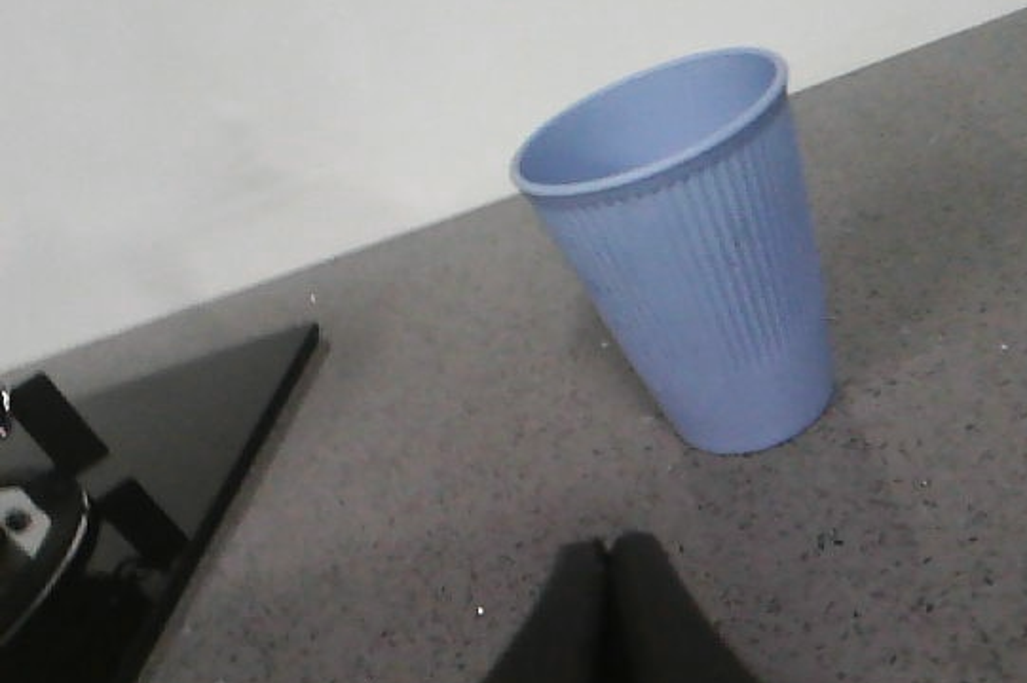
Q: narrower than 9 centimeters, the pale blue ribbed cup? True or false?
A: True
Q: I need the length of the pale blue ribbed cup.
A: 12.2 centimeters
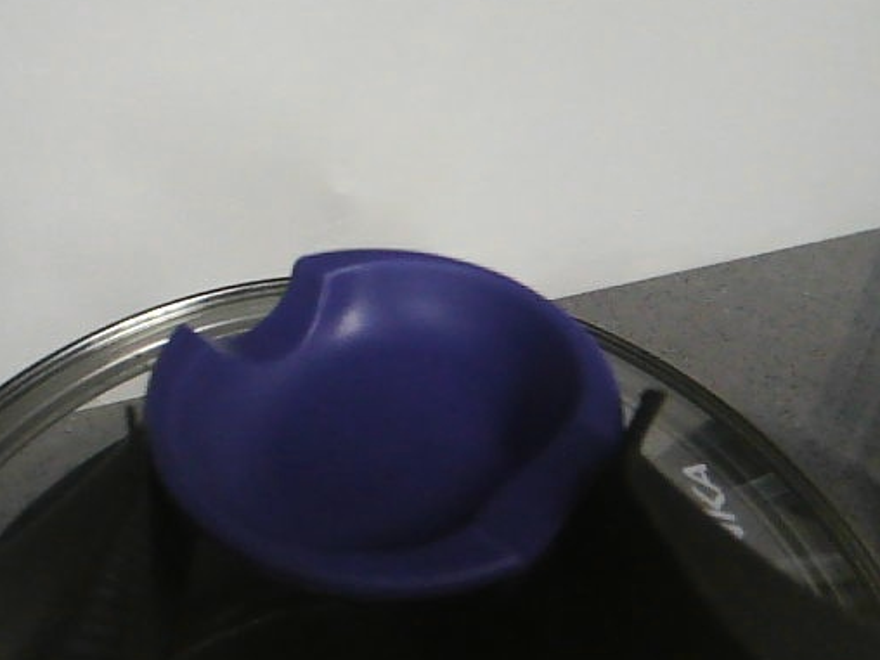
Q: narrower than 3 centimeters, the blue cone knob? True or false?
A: False
